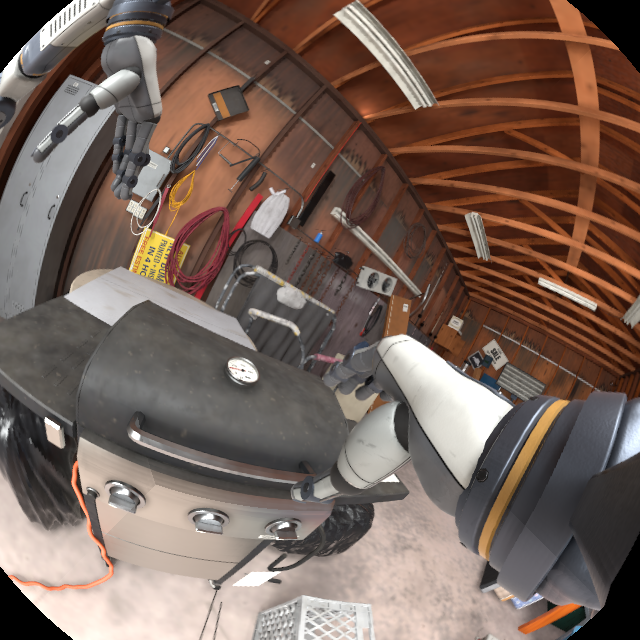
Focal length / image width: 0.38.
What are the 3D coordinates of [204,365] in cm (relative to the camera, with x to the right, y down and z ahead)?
(-21.4, 8.4, 41.0)

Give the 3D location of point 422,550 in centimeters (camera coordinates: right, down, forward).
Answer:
(77.9, 175.1, 113.4)

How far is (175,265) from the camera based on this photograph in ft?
5.721

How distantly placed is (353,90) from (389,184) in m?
1.414

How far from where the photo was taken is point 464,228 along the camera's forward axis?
3556 millimetres

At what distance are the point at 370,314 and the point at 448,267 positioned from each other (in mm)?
2654

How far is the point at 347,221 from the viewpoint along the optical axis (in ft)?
8.751

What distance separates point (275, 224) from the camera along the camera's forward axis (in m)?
2.106

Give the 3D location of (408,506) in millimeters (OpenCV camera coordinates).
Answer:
(813, 1714, 1673)

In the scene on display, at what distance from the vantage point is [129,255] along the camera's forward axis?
1637 mm

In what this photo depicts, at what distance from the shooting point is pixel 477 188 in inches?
88.61

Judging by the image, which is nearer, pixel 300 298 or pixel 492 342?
pixel 300 298

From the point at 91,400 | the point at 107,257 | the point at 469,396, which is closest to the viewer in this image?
the point at 469,396

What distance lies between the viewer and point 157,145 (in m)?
1.365

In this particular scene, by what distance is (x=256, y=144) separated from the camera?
1.855 meters

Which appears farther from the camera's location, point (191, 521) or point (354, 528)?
point (354, 528)

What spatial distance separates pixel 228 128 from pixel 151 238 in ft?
3.996

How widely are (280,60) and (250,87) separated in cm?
52.5

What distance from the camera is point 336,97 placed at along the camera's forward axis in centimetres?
191.8

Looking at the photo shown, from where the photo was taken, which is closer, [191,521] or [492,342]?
[191,521]

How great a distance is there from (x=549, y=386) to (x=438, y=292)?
148.73 inches

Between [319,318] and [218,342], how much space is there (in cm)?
197.5

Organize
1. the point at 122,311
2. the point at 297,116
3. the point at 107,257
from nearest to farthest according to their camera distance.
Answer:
1. the point at 122,311
2. the point at 107,257
3. the point at 297,116
